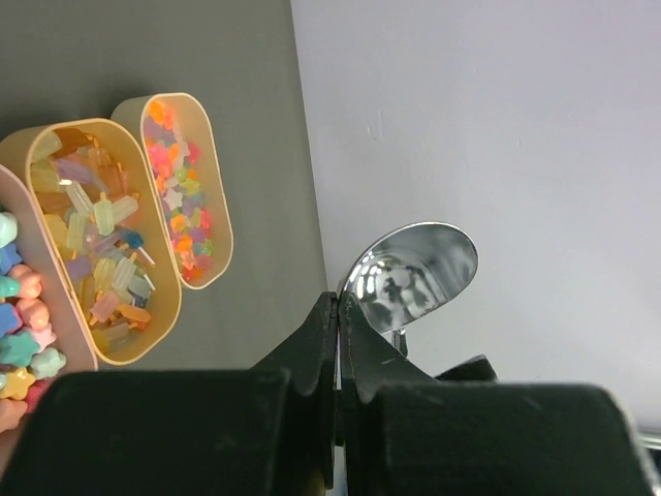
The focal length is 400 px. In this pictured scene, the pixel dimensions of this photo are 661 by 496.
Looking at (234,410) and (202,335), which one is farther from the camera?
(202,335)

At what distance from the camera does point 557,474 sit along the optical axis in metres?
0.029

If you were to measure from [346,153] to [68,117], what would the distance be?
22.71 inches

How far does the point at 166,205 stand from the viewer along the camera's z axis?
0.402 metres

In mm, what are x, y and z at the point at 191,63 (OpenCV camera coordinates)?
(-164, -210, 455)

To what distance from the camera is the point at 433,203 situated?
825 mm

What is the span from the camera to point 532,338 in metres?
0.879

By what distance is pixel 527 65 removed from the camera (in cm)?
68.6

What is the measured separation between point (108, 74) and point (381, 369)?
0.383 metres

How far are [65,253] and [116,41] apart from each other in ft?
0.646

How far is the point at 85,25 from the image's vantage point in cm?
32.6

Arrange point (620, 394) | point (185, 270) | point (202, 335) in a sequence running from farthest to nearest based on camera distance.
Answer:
point (620, 394) > point (202, 335) > point (185, 270)

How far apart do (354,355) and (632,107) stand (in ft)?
2.633

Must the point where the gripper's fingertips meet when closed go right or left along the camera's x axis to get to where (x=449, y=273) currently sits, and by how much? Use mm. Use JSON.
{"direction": "right", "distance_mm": 49}

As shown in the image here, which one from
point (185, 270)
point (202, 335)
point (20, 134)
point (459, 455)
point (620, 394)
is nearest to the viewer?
point (459, 455)

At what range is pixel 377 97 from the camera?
2.547ft

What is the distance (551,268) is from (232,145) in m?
0.657

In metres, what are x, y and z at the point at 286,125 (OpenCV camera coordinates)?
(-0.085, -0.213, 0.699)

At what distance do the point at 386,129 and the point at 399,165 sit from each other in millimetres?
75

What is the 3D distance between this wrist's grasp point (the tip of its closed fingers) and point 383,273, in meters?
0.032

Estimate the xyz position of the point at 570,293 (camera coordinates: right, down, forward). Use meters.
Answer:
(0.480, 0.093, 0.817)

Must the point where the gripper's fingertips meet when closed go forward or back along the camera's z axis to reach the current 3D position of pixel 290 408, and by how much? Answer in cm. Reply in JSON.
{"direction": "back", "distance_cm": 10.8}

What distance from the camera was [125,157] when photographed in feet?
1.108

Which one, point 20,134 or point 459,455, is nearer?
point 459,455

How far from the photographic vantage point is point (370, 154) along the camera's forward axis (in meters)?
0.822

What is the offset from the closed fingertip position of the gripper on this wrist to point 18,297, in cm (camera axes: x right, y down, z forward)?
(-21.6, 1.4, 12.1)

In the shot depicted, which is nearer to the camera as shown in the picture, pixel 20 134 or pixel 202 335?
pixel 20 134
